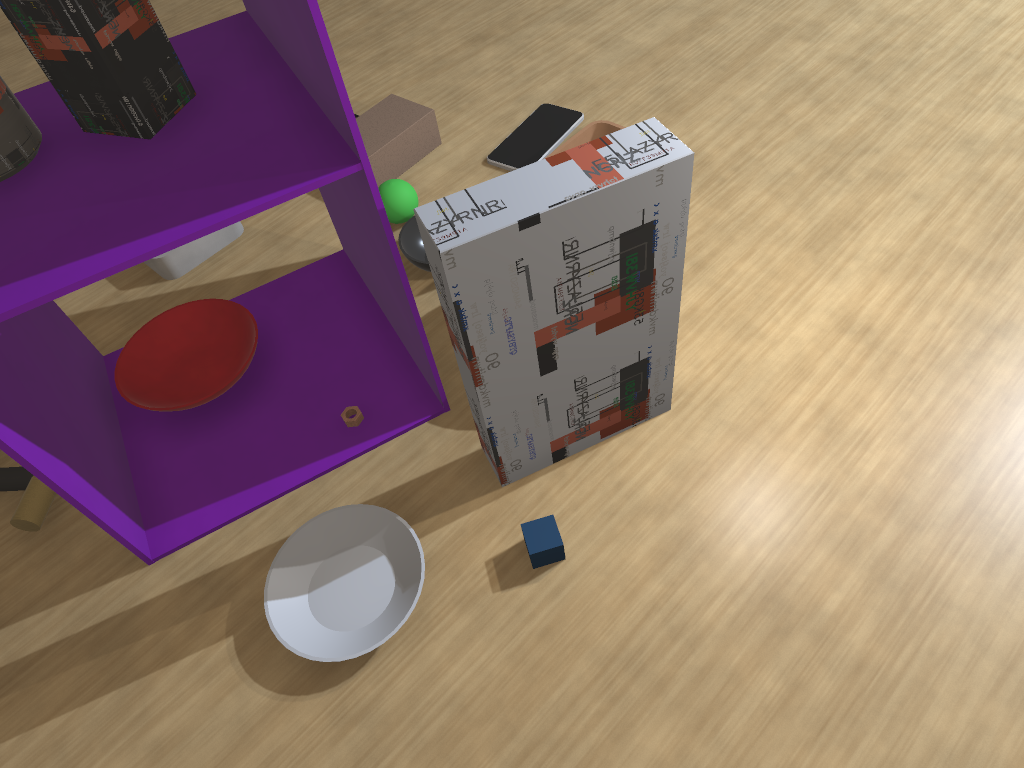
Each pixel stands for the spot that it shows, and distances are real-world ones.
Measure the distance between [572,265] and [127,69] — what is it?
1.181ft

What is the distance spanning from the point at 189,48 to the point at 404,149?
0.38 meters

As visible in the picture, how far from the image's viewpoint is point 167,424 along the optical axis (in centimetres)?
77.9

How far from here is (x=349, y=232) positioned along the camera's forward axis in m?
0.78

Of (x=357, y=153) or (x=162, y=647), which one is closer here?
(x=357, y=153)

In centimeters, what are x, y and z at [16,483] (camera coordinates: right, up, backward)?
(-50.9, -10.2, -73.6)

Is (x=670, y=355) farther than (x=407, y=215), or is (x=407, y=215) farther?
(x=407, y=215)

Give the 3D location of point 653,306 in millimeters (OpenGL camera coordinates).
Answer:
(115, 63, -584)

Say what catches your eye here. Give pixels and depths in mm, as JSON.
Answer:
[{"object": "nut", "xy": [351, 412], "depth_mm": 752}, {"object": "box", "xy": [565, 293], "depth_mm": 527}]

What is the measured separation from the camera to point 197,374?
813 millimetres

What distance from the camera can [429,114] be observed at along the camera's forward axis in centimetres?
100.3

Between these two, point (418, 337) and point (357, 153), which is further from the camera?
point (418, 337)

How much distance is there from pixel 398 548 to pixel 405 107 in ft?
2.16

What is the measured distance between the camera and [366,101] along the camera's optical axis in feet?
3.76

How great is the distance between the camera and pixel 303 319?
852mm

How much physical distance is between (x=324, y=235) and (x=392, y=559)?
490 mm

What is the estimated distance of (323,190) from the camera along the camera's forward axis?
0.81 metres

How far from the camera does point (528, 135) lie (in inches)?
40.22
